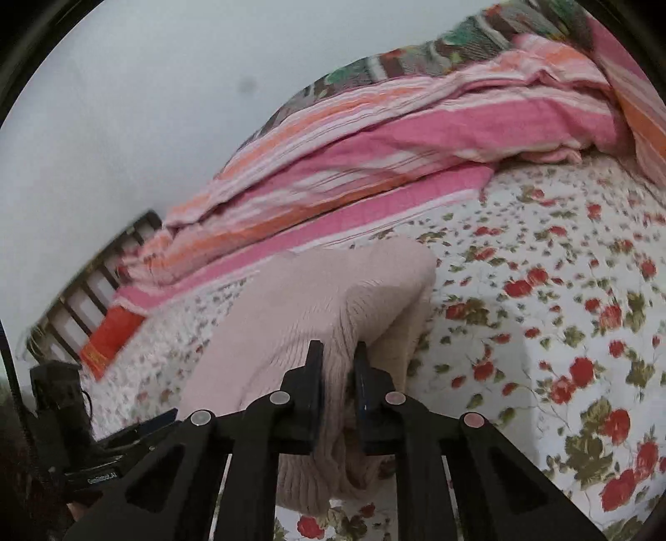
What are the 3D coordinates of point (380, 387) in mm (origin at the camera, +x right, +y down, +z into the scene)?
(15, 37, 86)

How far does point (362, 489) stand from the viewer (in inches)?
3.94

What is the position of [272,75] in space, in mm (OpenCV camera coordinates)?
(-189, -602, 540)

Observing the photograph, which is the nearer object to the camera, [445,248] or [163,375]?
[445,248]

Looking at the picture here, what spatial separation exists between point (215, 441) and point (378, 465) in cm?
9.3

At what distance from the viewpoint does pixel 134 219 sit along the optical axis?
3.311 feet

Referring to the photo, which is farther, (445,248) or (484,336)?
(445,248)

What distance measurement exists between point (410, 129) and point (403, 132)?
0.011 m

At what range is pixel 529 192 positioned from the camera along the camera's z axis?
0.246 meters

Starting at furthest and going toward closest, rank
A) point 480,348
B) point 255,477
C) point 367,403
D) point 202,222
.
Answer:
point 202,222
point 480,348
point 367,403
point 255,477

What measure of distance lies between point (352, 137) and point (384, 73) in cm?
20.4

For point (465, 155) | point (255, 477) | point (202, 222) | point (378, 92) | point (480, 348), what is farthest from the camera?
point (202, 222)

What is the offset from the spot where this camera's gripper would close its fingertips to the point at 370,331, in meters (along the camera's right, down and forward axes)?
(0.016, -0.012, 0.001)

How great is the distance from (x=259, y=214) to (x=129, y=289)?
0.752m

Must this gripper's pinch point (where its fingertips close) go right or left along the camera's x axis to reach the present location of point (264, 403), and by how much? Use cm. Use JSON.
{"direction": "left", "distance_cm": 2.5}

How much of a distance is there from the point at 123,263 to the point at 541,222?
3.846 ft

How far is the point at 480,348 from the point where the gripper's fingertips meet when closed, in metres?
0.091

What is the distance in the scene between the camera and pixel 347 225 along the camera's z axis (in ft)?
1.325

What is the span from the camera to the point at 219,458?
60mm

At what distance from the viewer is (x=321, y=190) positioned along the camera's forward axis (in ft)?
1.380

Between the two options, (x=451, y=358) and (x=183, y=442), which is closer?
(x=183, y=442)

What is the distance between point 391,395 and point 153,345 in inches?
23.33

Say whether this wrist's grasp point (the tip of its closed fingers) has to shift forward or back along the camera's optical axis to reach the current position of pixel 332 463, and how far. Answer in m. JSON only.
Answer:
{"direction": "back", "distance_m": 0.044}

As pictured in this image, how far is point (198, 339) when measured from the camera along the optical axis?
1.208 feet

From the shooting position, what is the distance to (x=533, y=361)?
0.366 feet

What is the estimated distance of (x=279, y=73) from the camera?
527mm

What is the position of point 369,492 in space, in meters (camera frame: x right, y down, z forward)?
(0.017, 0.111, 0.102)
